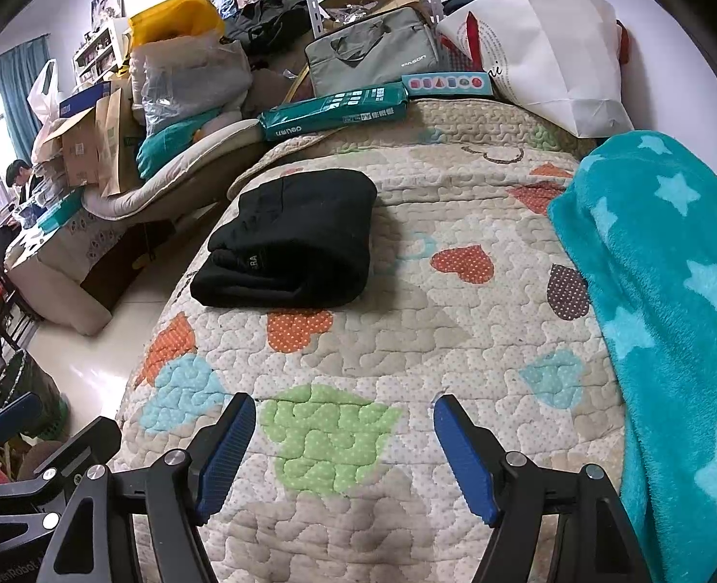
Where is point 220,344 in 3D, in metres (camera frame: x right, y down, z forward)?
(-0.124, 0.046, 0.244)

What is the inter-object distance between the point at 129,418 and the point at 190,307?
0.460 ft

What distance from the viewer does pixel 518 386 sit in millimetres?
180

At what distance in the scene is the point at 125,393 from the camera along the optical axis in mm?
238

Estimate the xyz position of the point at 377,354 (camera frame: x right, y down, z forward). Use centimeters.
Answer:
(1.5, 4.7, 22.0)

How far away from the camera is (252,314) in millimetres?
265

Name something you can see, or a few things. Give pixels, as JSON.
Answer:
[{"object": "teal blanket", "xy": [663, 299]}]

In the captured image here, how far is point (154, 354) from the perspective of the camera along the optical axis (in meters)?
0.256

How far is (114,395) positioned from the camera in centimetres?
61.3

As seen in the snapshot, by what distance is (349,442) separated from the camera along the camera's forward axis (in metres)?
0.170

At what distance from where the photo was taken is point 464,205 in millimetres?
348

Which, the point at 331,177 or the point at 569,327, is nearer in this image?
the point at 569,327

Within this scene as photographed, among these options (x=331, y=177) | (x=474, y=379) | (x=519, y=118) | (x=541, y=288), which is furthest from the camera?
(x=519, y=118)

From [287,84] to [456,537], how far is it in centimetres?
105.5

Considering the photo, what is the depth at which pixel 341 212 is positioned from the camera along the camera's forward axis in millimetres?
260

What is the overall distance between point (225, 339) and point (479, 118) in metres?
0.603

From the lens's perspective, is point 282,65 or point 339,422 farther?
point 282,65

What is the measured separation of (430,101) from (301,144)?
11.50 inches
